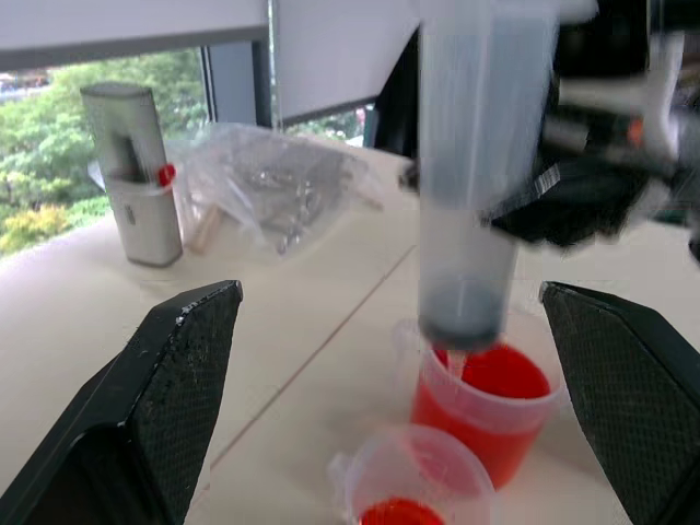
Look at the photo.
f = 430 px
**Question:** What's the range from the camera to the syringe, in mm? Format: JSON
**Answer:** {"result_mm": 135}

